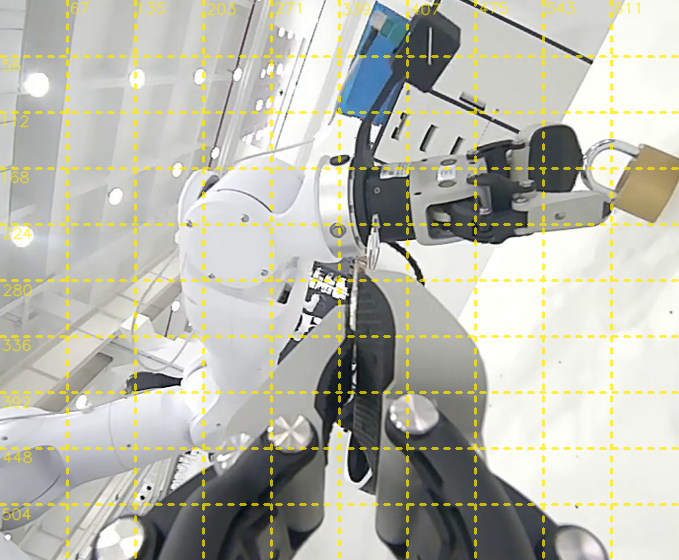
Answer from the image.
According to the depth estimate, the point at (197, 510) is 7 cm from the camera.
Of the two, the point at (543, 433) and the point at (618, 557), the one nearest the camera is the point at (618, 557).
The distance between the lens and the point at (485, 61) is 206 cm.
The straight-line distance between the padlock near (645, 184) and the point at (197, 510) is 35 cm.
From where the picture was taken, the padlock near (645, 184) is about 32 cm away.
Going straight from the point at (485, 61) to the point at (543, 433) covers 206 cm.
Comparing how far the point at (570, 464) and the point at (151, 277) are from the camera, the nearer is the point at (570, 464).
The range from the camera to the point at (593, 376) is 32 cm.
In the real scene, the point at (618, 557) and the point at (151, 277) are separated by 617 cm, point to point.
